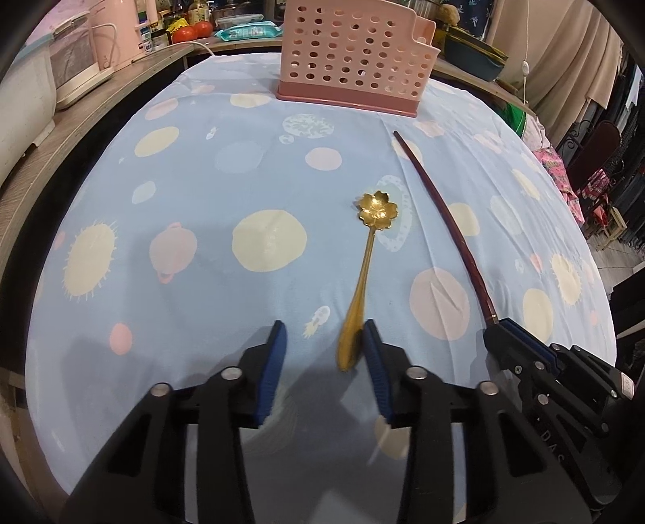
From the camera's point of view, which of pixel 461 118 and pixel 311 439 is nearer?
pixel 311 439

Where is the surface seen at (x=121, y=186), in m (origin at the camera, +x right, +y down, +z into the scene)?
(-0.179, -0.066, 0.159)

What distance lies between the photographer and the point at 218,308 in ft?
0.411

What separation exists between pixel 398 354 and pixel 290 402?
0.058 meters

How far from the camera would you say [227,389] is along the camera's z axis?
6.7 centimetres

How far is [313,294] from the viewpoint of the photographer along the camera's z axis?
0.449 feet

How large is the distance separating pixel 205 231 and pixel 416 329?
0.143 metres

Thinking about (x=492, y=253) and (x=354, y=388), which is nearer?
(x=354, y=388)

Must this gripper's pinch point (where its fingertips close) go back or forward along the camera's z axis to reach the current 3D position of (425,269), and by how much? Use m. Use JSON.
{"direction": "forward", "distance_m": 0.023}

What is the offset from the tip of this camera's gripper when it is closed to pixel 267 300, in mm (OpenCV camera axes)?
(-30, -13, 1)

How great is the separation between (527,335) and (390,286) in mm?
95

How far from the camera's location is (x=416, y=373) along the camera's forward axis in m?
0.076

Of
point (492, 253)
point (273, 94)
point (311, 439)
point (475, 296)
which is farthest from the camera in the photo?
point (273, 94)

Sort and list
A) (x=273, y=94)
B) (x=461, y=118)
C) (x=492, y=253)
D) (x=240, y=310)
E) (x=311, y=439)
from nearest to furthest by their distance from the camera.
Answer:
1. (x=311, y=439)
2. (x=240, y=310)
3. (x=492, y=253)
4. (x=273, y=94)
5. (x=461, y=118)

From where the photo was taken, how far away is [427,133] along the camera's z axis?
24.6cm

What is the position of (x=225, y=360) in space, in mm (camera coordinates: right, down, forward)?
(-50, 51, 113)

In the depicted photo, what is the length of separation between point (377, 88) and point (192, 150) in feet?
0.714

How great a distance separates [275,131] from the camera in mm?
208

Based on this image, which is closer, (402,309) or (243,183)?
(402,309)

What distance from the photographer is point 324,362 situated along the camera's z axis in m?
0.119

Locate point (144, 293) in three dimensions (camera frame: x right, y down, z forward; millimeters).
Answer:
(-109, 19, 121)

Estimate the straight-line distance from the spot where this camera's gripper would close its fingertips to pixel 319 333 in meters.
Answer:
0.005

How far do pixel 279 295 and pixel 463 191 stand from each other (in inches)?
7.48

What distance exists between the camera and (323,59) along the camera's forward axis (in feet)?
0.673

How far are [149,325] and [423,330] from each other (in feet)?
0.523

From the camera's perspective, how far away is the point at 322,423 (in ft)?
0.338

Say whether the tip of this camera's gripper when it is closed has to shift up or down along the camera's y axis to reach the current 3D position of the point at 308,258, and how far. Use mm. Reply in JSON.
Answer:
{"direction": "up", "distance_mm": 37}
